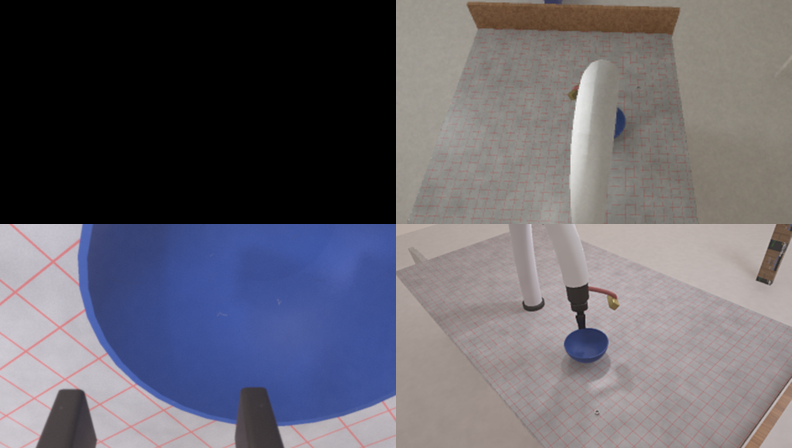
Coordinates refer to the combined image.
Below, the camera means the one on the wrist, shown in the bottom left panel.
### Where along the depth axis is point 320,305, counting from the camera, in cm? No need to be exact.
~20 cm.

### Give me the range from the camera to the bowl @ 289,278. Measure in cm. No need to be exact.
~20 cm.

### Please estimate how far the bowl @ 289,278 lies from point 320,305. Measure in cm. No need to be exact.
~2 cm.

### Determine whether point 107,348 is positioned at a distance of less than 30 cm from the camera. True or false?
True.

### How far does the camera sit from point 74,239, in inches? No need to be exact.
~7 in.

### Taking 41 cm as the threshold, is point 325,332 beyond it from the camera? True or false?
False.

